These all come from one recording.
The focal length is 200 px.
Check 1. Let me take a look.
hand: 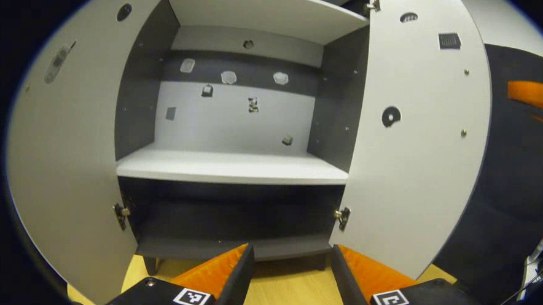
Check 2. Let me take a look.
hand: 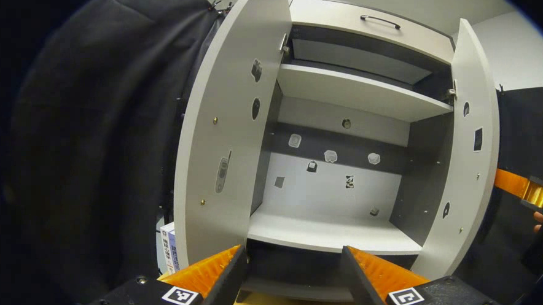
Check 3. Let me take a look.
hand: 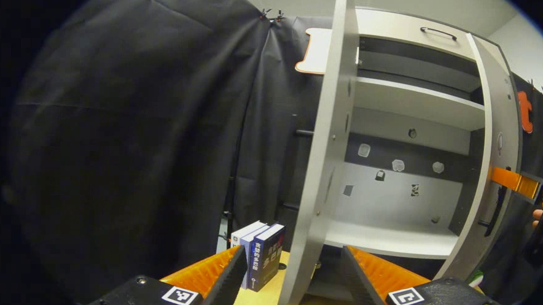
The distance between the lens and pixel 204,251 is 68.1 centimetres.
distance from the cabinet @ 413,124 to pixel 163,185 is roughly 84.8 centimetres
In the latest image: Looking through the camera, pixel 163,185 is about 51.9 centimetres away.
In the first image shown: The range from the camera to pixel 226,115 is 55.7 centimetres.
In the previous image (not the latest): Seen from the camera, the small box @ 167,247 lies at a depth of 46.0 centimetres.
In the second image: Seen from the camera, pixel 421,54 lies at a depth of 34.5 centimetres.
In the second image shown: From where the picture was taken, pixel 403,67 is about 46.7 centimetres away.
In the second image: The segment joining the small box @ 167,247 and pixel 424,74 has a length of 101.5 centimetres.
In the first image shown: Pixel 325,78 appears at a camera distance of 53.5 centimetres.
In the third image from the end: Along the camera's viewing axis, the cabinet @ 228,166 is 36.6 centimetres out.
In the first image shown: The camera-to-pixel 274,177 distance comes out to 32.8 centimetres.
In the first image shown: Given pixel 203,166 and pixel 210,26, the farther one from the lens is pixel 210,26.
